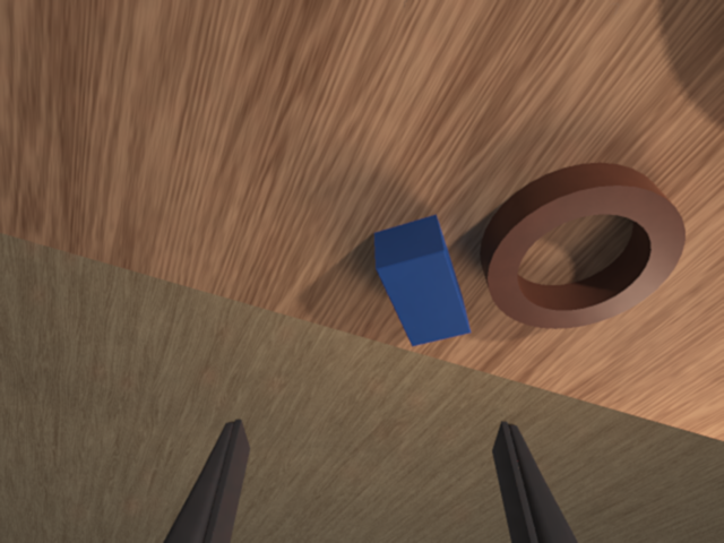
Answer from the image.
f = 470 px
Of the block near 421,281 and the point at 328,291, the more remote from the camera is the point at 328,291.
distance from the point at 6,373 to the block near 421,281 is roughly 74.0 inches
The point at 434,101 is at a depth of 9.3 inches.
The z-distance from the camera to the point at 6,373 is 63.6 inches.
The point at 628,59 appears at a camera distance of 8.7 inches.
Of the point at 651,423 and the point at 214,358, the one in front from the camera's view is the point at 214,358.
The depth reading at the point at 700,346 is 14.5 inches.
